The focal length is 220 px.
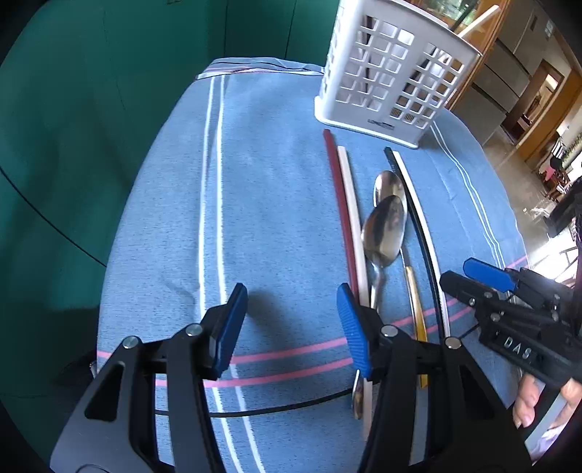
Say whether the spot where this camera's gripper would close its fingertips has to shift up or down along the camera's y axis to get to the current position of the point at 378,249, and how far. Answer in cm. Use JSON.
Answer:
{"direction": "up", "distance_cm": 2.1}

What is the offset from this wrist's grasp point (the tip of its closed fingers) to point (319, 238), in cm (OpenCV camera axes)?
(2.0, -3.0, 2.8)

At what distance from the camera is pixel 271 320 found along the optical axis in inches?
4.98

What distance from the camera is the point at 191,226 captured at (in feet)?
0.479

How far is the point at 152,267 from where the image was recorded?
0.419ft

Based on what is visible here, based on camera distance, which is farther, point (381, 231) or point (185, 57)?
point (185, 57)

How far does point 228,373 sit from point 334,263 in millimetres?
99

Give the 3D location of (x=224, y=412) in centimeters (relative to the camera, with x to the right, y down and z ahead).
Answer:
(-3.9, 10.6, 9.4)

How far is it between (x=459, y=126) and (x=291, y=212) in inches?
15.72

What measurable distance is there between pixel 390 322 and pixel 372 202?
10.0 cm

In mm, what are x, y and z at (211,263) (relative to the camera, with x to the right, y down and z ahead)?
(-51, 21, 136)

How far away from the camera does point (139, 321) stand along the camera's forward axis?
109 millimetres

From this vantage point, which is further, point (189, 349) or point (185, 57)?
point (185, 57)

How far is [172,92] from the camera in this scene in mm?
667

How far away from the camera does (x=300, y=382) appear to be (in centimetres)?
11.1

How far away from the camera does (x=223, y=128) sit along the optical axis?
7.70 inches

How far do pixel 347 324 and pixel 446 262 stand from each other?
0.443 ft

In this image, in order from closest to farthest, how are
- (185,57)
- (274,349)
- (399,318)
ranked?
(274,349) → (399,318) → (185,57)

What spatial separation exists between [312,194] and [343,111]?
111mm

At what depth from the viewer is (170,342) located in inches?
2.61

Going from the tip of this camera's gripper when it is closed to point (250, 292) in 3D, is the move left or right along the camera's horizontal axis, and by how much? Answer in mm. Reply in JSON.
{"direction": "left", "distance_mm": 25}

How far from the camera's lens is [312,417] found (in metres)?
0.100

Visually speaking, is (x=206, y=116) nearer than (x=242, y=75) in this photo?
Yes

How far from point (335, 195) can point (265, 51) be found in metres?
1.528

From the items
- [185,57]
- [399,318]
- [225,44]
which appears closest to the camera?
[399,318]

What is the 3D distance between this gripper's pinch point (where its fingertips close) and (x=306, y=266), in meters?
0.022

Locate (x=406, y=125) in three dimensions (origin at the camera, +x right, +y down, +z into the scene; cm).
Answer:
(13.1, -12.0, 21.0)
